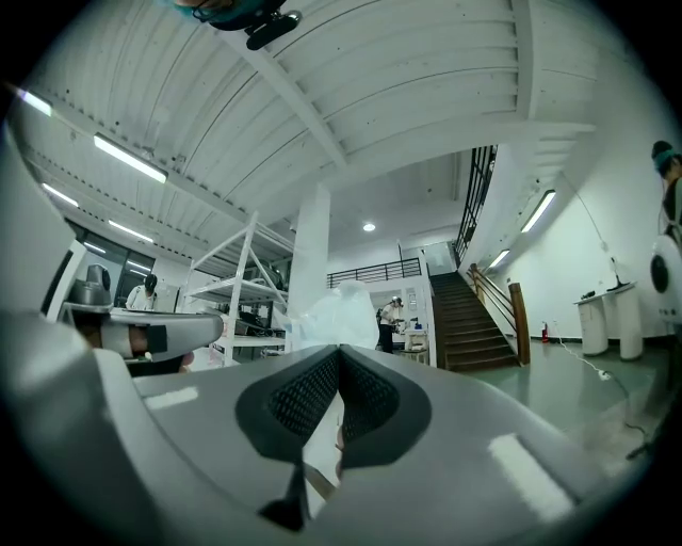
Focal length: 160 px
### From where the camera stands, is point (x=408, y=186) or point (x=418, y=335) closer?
Point (x=418, y=335).

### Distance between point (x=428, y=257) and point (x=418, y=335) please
4.6 m.

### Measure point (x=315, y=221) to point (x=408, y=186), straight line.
5.1 m.

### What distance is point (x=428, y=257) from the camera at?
6.3 m.

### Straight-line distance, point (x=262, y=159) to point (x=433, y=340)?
3.4 m.

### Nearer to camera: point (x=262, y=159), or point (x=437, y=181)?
Point (x=262, y=159).

